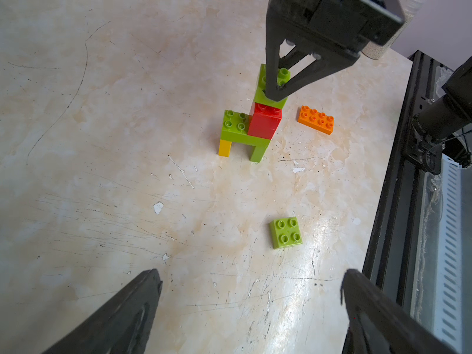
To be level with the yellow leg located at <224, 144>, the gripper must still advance 19.1 centimeters.
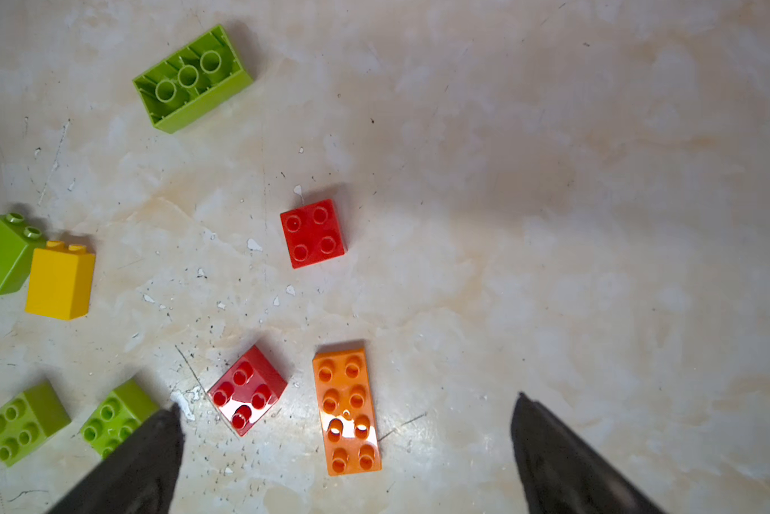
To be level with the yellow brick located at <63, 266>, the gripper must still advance 13.6 centimeters.
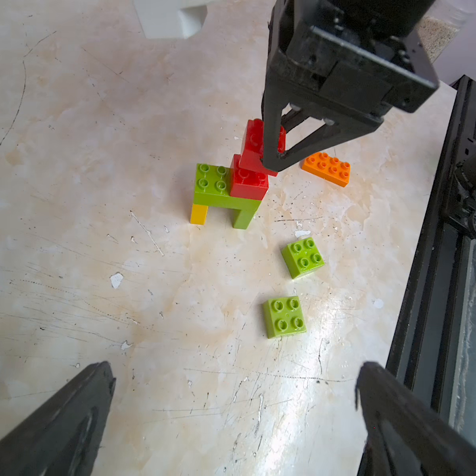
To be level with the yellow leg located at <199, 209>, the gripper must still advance 18.4 centimeters.
